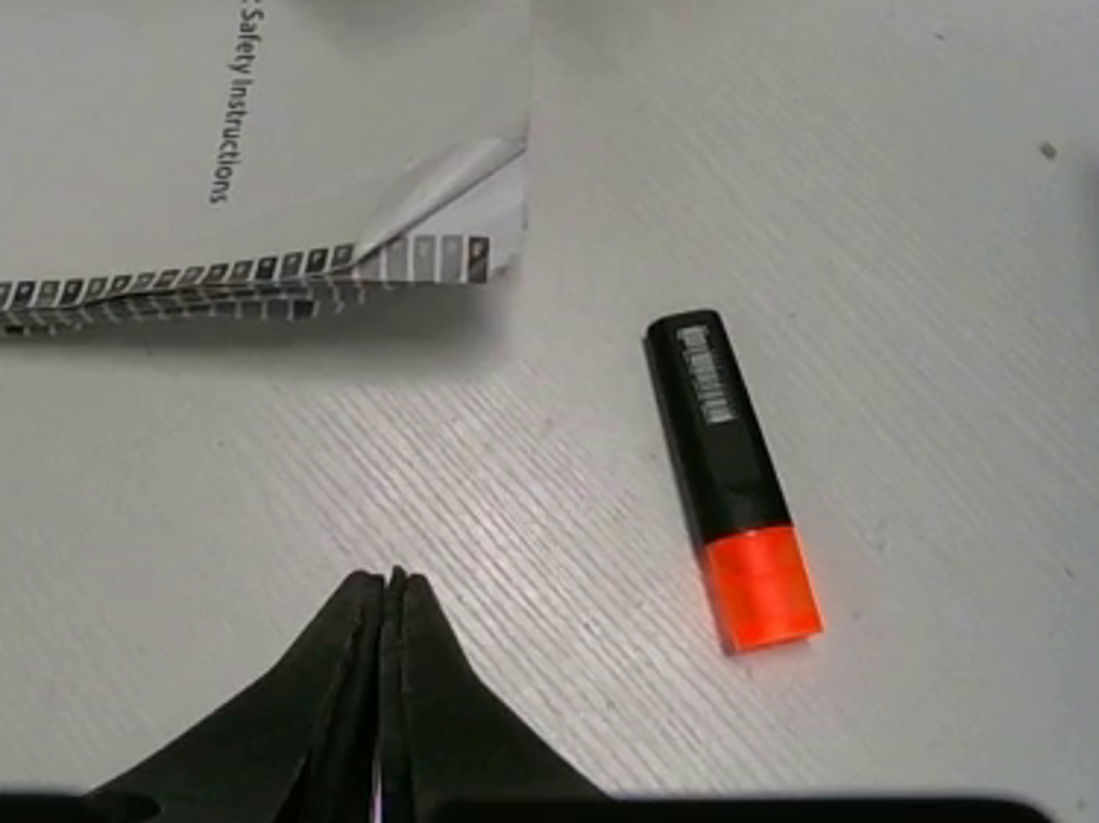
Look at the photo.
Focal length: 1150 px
- Before I go further, how long is the orange highlighter at (731,493)?
- 10.3 cm.
- Does the orange highlighter at (731,493) measure less than 1 cm from side to side? (Y/N)
- N.
